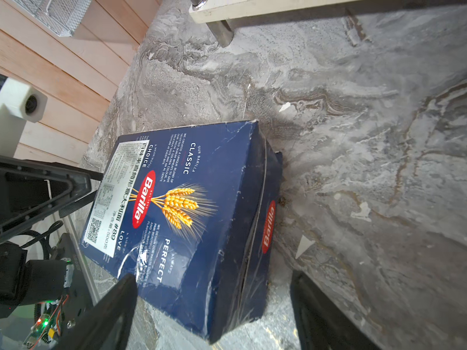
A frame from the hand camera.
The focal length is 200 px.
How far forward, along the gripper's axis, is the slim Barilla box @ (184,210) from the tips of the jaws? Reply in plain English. About 5.6 cm along the axis.
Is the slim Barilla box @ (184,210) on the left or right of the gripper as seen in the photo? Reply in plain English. Left, as far as I can tell.
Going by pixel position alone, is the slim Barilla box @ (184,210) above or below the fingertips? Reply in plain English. The slim Barilla box @ (184,210) appears above the fingertips in the camera image.
